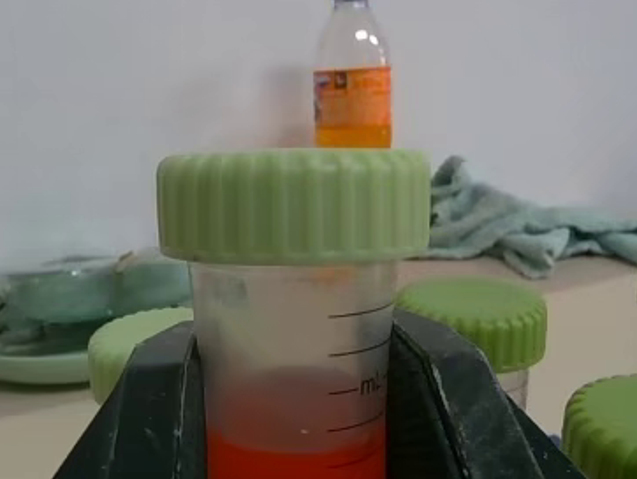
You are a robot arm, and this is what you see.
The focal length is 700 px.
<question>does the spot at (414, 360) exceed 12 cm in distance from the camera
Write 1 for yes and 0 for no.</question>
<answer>0</answer>
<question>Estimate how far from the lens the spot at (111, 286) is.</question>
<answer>41.5 cm</answer>
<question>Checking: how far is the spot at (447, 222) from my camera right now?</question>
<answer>68.3 cm</answer>
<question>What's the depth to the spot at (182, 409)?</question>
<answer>7.2 cm</answer>
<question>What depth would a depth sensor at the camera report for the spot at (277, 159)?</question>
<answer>7.2 cm</answer>
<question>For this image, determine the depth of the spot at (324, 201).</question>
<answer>7.2 cm</answer>
